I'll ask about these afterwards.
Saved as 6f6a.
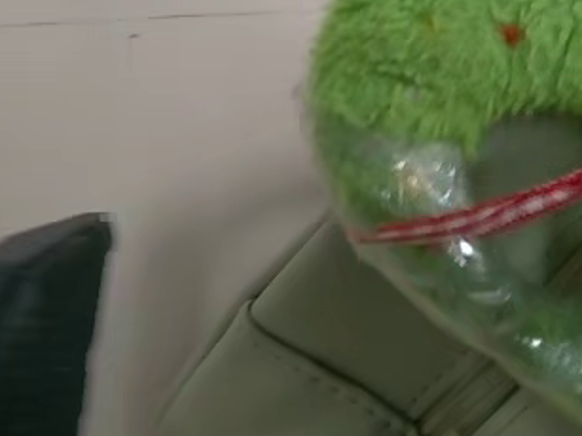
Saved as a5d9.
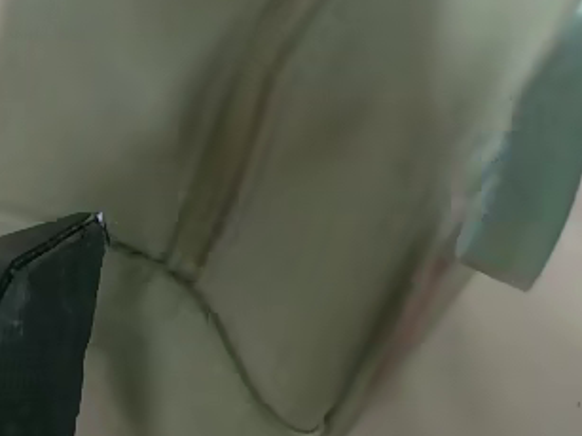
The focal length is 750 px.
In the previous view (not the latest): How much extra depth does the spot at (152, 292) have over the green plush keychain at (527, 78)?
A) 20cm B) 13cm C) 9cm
B

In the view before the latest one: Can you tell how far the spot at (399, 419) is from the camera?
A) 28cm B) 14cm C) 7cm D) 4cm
B

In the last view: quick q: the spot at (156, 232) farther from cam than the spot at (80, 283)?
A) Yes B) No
A

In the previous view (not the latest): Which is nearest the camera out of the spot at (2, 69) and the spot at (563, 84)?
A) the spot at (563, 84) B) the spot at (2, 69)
A

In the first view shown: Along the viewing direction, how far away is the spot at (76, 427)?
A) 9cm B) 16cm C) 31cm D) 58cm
A

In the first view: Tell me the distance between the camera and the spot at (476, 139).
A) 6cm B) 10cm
B

